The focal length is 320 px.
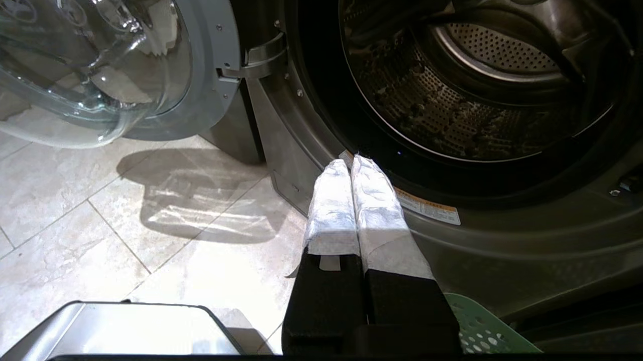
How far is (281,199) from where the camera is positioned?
0.965 meters

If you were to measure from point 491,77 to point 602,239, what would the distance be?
58.3 cm

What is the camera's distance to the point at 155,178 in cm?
100.7

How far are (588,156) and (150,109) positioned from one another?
1.970 feet

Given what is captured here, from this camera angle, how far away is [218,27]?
1.443 feet

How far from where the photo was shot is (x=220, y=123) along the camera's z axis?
0.914 meters

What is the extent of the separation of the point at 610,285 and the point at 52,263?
1179 millimetres

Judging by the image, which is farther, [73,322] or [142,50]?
[73,322]

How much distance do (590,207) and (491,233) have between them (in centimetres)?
14.4

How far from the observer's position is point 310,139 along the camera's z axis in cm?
63.0

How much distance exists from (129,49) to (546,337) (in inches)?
31.70

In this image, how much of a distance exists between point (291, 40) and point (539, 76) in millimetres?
633

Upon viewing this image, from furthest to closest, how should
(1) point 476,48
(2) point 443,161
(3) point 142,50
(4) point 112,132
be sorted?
(1) point 476,48 > (2) point 443,161 > (4) point 112,132 > (3) point 142,50

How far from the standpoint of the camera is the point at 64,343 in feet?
1.738

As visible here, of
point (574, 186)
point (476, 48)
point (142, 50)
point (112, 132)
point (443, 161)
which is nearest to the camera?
point (574, 186)

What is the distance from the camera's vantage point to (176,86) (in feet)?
1.731

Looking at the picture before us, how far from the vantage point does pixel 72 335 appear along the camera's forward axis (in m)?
0.536

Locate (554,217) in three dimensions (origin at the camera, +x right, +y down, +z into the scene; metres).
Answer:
(0.292, 0.048, 0.400)

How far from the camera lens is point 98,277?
840 millimetres

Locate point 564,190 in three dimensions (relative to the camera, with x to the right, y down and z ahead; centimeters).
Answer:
(28.0, 1.3, 36.8)

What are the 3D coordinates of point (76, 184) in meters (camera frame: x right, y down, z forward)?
(-0.750, 0.016, 0.993)

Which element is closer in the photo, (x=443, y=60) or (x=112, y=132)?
(x=112, y=132)

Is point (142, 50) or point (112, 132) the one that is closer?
point (142, 50)
